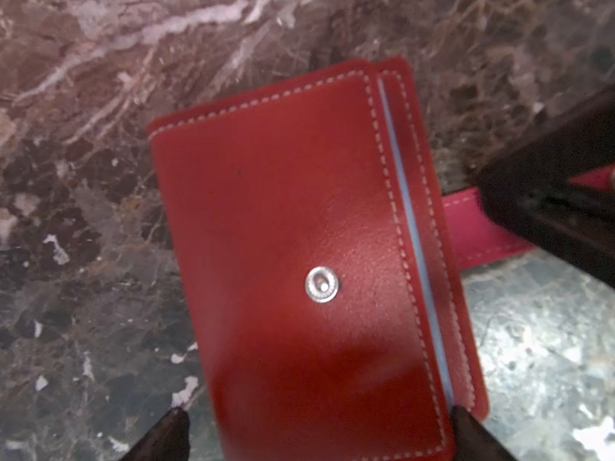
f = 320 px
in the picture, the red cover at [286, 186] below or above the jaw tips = above
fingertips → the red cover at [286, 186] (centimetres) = 6.6
